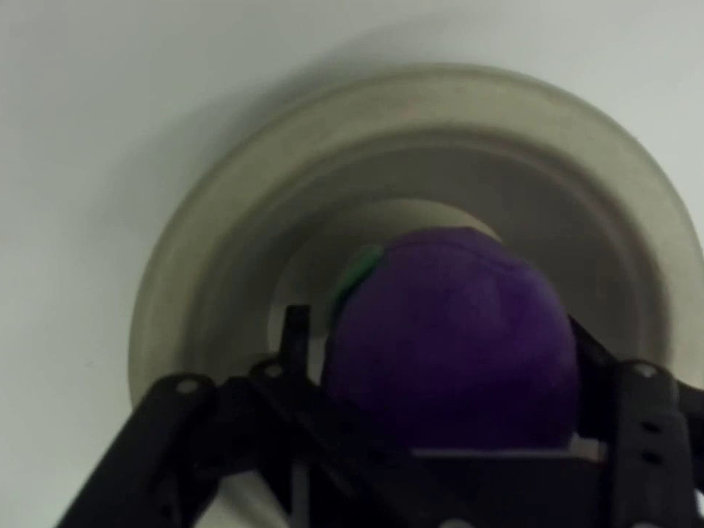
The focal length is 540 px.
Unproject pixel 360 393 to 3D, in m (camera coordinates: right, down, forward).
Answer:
(0.002, 0.030, 0.124)

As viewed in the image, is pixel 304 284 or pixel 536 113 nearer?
pixel 536 113

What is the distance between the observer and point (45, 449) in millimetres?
175

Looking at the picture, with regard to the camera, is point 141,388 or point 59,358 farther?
point 59,358

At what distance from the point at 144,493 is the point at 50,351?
0.11m

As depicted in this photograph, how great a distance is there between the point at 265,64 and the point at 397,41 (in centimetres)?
3.9

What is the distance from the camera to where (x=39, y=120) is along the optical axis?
5.94 inches

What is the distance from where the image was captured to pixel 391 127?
0.428 feet

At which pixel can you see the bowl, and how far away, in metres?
[431,94], 0.129 metres

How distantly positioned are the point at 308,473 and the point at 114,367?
0.10 meters

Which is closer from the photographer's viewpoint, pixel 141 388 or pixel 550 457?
pixel 550 457

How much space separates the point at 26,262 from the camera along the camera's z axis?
0.16 meters

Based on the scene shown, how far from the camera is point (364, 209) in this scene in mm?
170

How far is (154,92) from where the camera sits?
0.504 feet

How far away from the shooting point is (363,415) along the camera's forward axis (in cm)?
9.9

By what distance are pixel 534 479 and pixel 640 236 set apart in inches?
3.29

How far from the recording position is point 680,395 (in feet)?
0.41

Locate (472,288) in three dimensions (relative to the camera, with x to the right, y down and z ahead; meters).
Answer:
(0.027, 0.006, 0.124)
